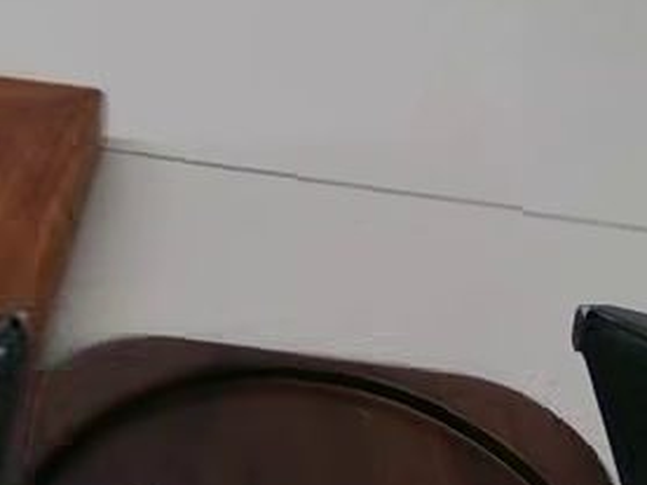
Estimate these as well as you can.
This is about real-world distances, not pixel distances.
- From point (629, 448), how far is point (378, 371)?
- Approximately 6.0 centimeters
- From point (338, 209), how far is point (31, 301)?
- Approximately 7.7 centimeters
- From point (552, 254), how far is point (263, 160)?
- Approximately 6.6 centimeters
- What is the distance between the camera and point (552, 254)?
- Approximately 20.4 centimeters
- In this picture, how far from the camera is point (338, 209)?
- Approximately 20.1 centimeters
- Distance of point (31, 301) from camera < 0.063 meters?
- No
